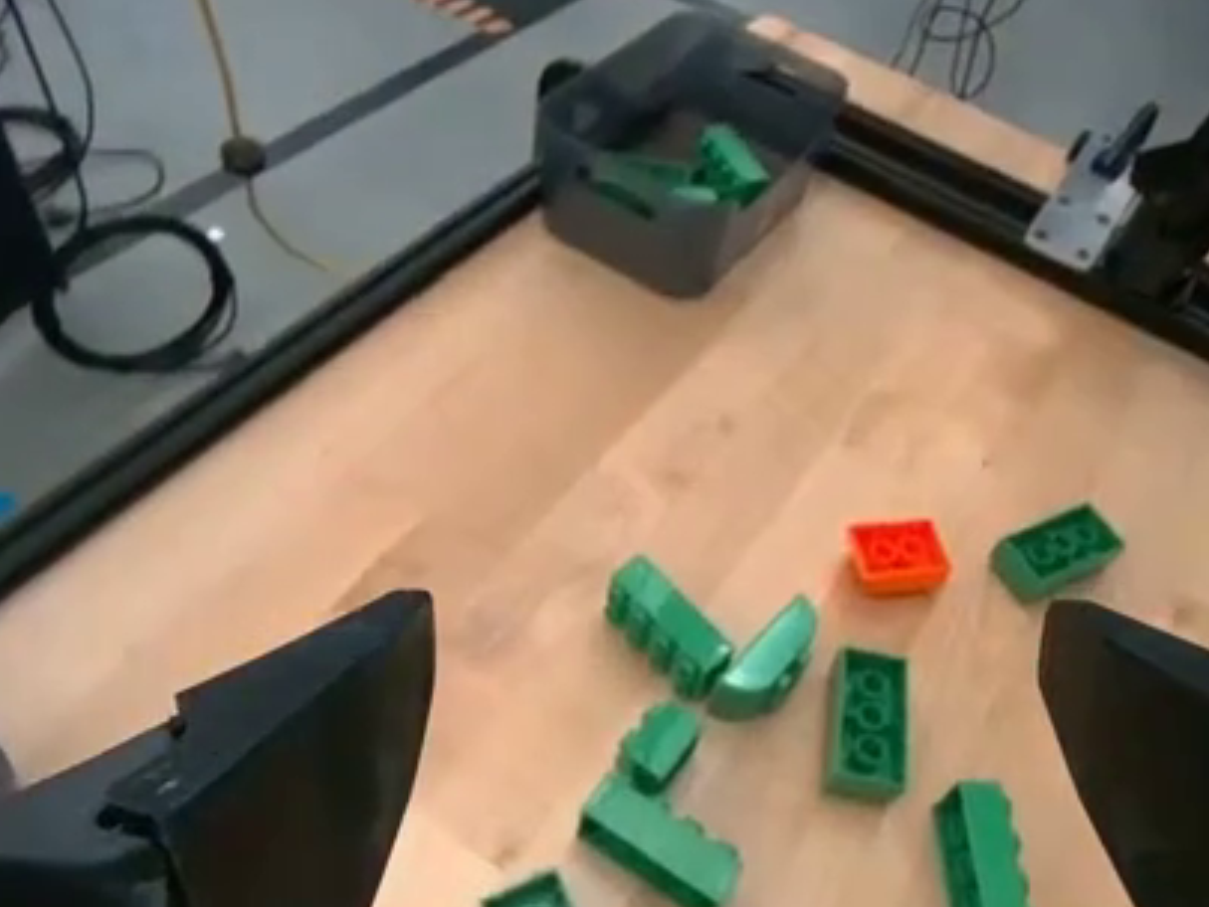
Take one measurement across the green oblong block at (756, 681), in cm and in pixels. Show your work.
Physical span ≈ 6.3 cm
Edge pixels: (723, 718), (816, 617)
Span in the image = sqrt((816 - 723)^2 + (718 - 617)^2) = 137 px
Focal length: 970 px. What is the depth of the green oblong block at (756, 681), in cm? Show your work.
Distance from the camera = focal length * physical span / span in the image = 970 * 6.3 / 137 = 44.6 cm
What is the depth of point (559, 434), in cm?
53.9
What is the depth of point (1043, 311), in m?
0.671
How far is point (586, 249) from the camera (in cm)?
63.2
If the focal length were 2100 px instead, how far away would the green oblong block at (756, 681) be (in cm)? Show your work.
Distance from the camera = focal length * physical span / span in the image = 2100 * 6.3 / 137 = 96.6 cm
